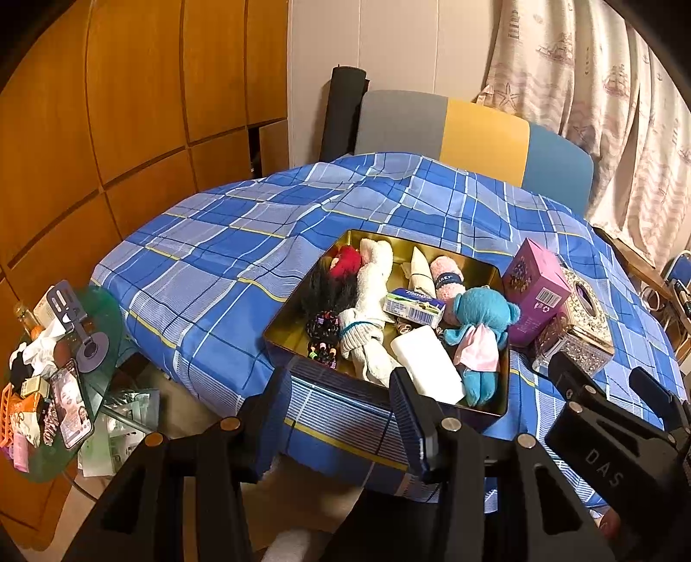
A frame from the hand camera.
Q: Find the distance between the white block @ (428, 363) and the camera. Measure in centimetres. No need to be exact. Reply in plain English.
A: The white block @ (428, 363) has a depth from the camera of 28 centimetres.
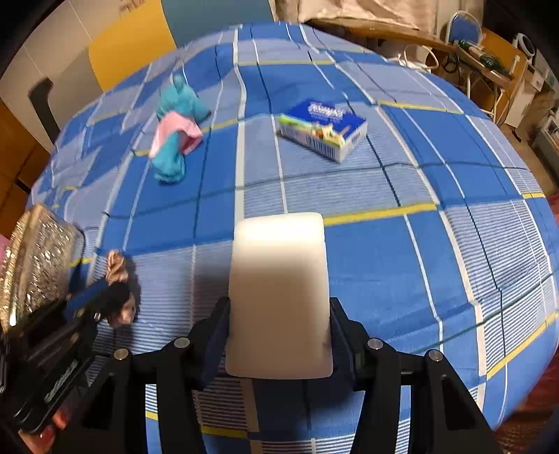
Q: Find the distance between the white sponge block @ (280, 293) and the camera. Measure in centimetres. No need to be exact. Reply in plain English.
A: The white sponge block @ (280, 293) has a depth from the camera of 11 centimetres.
